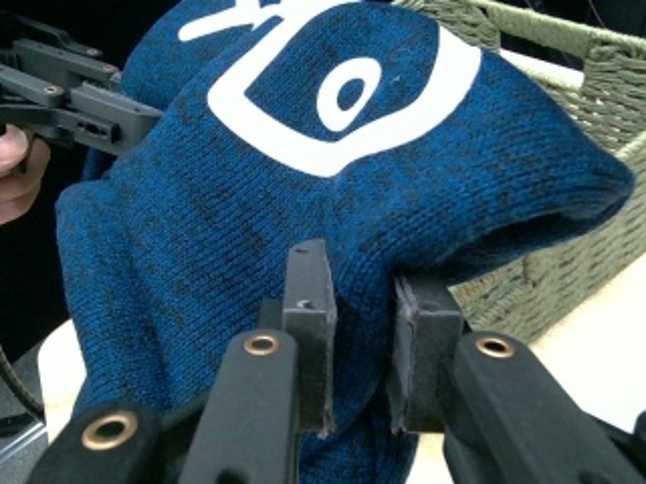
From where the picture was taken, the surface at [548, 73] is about 14 in away.
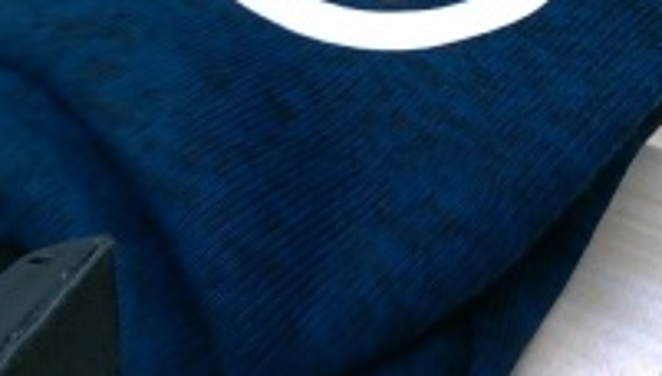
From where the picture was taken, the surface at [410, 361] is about 5 in away.
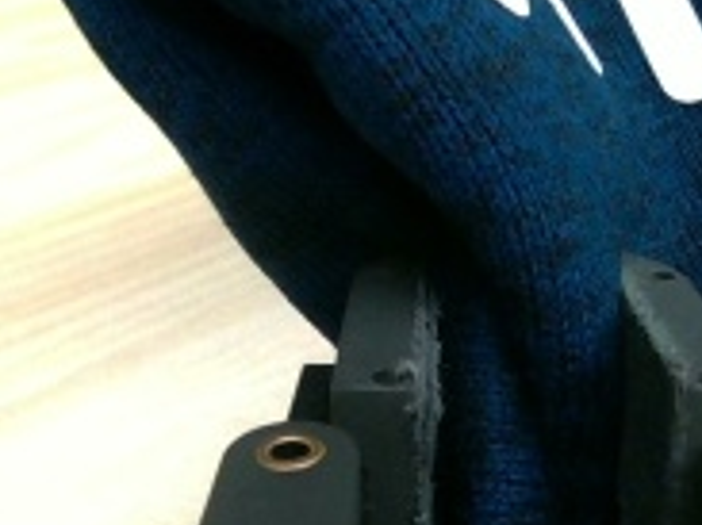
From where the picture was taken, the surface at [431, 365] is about 3 in away.
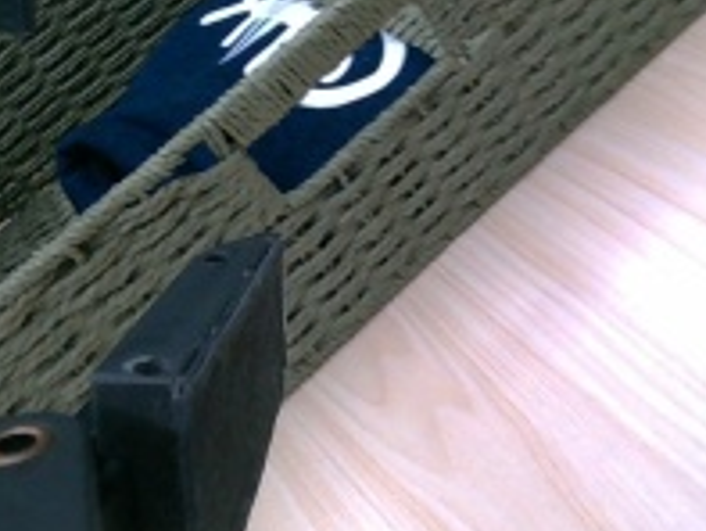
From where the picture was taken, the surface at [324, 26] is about 10 in away.
